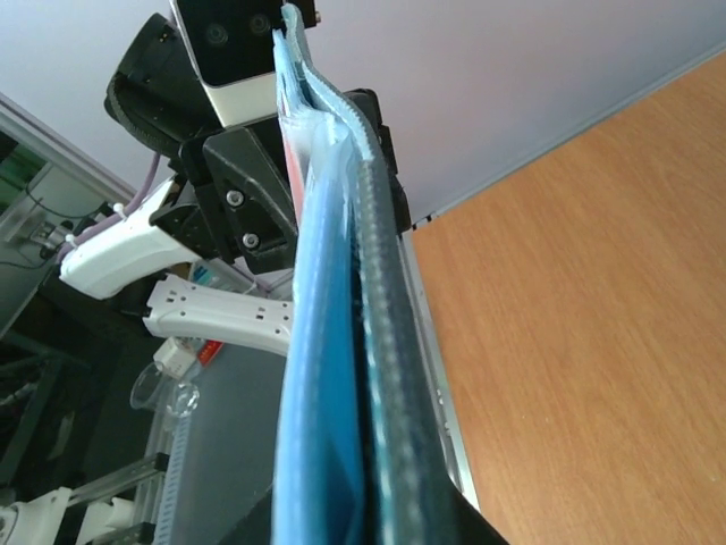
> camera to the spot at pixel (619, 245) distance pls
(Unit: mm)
514 millimetres
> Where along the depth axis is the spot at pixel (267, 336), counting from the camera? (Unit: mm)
501 millimetres
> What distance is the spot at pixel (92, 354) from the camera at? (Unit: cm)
341.0 centimetres
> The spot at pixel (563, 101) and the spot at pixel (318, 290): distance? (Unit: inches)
28.7 inches
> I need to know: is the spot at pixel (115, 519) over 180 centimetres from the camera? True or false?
false
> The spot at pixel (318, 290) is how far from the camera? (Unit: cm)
7.3 centimetres
